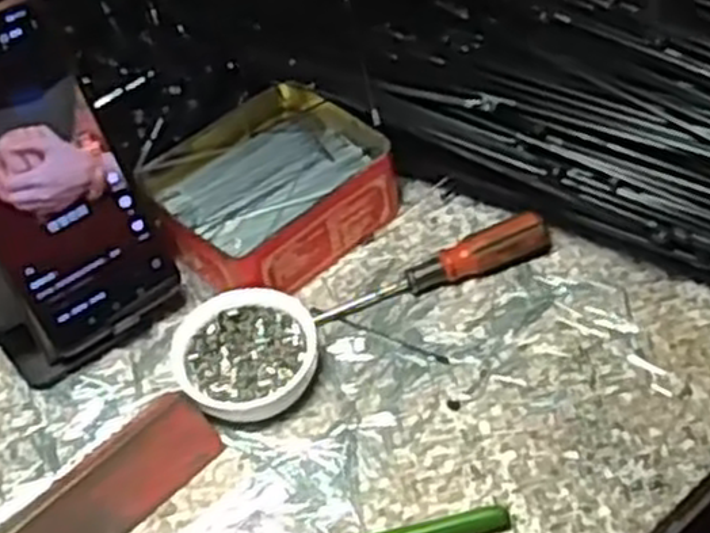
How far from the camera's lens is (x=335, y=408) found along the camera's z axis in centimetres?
50.8

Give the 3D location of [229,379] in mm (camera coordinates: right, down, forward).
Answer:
(-64, 58, 514)

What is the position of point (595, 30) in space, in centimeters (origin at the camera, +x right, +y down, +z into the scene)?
(12.5, -12.2, 52.0)

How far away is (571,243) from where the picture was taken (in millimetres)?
567

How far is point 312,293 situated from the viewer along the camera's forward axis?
1.850ft

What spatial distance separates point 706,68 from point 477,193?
0.150m

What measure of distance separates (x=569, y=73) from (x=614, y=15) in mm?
37

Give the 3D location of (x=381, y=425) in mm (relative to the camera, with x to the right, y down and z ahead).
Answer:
(13, 79, 500)

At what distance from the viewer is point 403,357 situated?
524mm

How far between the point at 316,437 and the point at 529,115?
202 millimetres

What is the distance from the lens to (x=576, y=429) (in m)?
0.485

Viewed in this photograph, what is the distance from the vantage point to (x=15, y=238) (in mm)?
502

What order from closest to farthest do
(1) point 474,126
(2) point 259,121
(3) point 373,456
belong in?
(3) point 373,456 < (1) point 474,126 < (2) point 259,121

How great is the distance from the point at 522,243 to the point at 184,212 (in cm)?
19.3

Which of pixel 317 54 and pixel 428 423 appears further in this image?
pixel 317 54

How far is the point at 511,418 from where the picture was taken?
1.618ft

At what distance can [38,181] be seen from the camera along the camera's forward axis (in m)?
0.500

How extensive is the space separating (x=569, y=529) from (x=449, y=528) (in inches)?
2.16

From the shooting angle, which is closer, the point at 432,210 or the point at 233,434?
the point at 233,434

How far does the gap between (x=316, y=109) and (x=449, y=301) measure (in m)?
0.154

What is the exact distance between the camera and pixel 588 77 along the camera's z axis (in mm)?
520

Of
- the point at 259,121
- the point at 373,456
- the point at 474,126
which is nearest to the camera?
the point at 373,456

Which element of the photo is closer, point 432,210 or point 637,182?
point 637,182
